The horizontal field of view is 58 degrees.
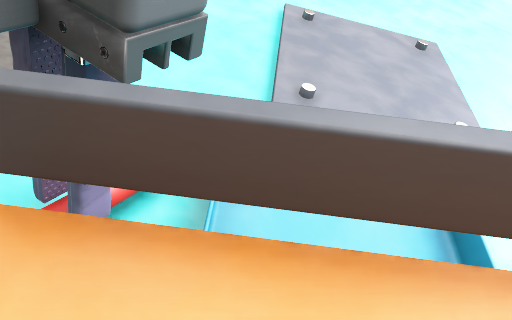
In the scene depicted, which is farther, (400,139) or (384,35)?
(384,35)

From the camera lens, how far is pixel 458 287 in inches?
4.87

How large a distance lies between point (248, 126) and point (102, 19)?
0.088 metres

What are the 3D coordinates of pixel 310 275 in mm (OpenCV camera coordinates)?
(14, 31, 123)

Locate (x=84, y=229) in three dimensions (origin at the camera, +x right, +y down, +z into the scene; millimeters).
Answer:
(-48, 19, 128)

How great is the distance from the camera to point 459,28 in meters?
0.827

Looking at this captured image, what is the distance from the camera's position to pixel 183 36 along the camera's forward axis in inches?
7.53

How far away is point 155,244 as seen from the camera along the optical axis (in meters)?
0.126

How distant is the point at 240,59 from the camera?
1.779 ft

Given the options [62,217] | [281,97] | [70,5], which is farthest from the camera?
[281,97]

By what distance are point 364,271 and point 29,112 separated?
96 mm

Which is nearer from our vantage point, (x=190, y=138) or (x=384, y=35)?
(x=190, y=138)

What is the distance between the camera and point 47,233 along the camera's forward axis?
12.6 centimetres

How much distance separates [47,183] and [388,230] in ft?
0.822

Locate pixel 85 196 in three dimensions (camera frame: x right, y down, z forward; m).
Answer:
(-0.097, 0.021, 0.262)

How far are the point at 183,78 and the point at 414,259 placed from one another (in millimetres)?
387

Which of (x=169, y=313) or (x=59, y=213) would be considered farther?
(x=59, y=213)

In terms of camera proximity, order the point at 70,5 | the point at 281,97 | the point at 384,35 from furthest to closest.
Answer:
the point at 384,35 > the point at 281,97 > the point at 70,5

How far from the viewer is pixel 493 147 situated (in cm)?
11.1

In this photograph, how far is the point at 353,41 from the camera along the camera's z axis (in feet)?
2.077

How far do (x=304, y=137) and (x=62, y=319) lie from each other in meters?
0.071

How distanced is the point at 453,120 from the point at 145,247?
47.2cm

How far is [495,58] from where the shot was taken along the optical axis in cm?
74.7
